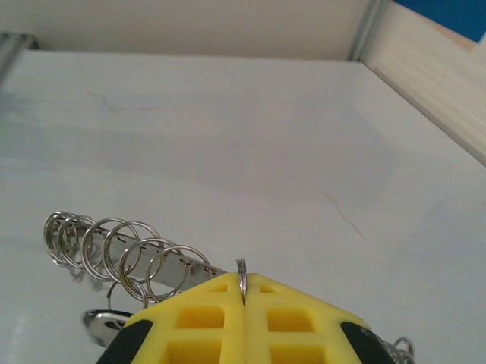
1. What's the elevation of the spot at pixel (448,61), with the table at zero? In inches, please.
3.4
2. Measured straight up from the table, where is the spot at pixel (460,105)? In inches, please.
1.5
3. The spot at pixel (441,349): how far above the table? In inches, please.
0.0
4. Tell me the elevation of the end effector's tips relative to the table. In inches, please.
6.4
